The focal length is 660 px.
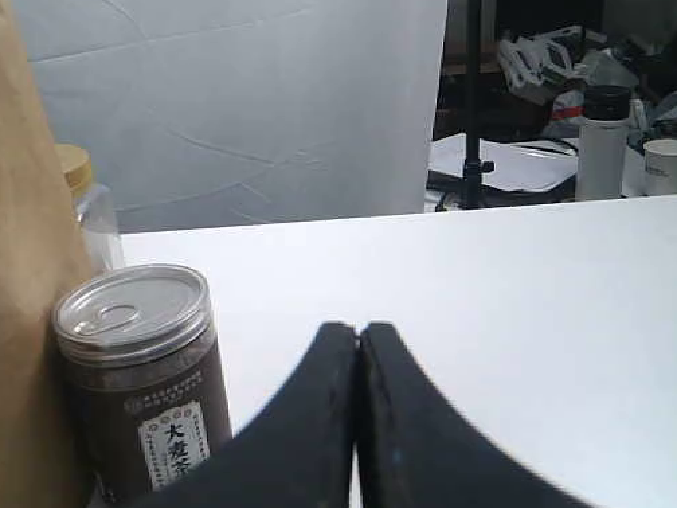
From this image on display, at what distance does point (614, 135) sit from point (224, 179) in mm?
662

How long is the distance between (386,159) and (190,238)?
18.57 inches

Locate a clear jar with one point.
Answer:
(89, 213)

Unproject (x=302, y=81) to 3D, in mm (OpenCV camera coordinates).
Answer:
(-55, -269, 1019)

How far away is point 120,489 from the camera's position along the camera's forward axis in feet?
1.19

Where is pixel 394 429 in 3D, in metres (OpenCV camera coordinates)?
(0.007, 0.021, 0.080)

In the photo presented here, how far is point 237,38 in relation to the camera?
980 millimetres

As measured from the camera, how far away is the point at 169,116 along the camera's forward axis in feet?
3.34

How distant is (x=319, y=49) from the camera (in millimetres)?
999

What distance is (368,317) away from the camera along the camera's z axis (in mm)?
537

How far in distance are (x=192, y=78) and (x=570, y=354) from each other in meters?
0.73

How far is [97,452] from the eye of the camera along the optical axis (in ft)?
1.16

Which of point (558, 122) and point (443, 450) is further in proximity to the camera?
point (558, 122)

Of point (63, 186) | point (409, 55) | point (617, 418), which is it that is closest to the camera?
point (63, 186)

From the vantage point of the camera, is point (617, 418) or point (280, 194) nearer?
point (617, 418)

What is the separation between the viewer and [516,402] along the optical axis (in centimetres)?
43.7

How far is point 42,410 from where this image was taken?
1.086ft

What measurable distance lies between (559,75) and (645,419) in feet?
11.80
